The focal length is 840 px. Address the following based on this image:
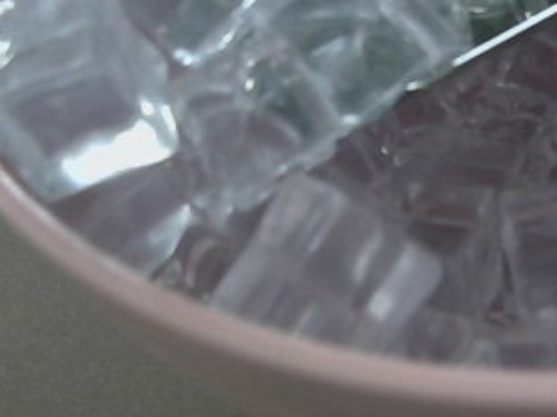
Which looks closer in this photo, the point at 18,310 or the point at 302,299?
the point at 302,299

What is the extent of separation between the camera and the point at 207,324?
11.5cm

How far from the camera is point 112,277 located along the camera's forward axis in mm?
120

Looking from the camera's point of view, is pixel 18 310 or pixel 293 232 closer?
pixel 293 232

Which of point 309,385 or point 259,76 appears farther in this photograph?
point 259,76

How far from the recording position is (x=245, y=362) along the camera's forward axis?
0.374 feet

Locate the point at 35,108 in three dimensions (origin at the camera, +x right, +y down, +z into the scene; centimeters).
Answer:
(-3.9, -1.6, 13.9)

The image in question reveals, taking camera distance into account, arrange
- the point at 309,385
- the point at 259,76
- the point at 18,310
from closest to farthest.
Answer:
the point at 309,385
the point at 259,76
the point at 18,310

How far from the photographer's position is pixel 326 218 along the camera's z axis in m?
0.129

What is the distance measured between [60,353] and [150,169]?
94 mm

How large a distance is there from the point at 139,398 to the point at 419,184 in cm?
9.5

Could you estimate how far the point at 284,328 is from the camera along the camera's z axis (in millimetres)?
125

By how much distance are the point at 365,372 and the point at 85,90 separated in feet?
0.227

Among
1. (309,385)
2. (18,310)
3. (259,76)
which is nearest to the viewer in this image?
(309,385)

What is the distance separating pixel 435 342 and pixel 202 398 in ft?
0.294

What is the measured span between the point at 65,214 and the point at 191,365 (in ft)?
0.100

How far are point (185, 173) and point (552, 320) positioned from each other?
6.3cm

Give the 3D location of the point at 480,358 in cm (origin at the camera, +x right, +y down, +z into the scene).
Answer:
(3.1, 2.3, 13.0)

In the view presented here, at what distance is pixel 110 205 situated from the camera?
13.3cm

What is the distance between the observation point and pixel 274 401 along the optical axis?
126 mm

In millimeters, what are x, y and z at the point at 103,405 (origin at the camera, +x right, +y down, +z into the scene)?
(-41, 47, 208)

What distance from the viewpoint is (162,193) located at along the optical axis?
13.5 cm

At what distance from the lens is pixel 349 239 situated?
128 millimetres
